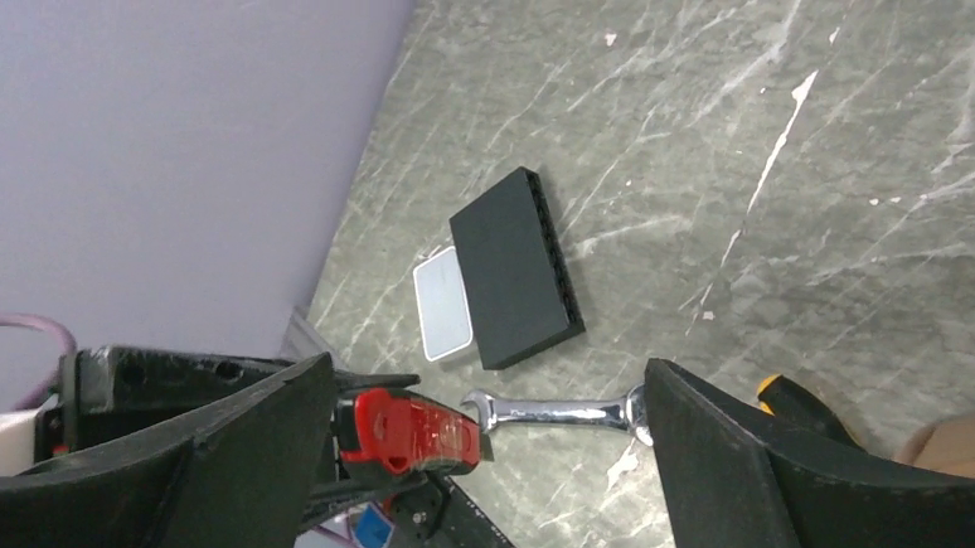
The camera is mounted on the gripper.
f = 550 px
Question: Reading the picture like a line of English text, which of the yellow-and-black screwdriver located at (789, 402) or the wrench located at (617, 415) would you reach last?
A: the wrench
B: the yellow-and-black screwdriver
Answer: B

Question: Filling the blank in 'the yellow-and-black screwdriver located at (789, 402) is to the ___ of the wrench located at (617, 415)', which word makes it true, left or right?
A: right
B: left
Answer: A

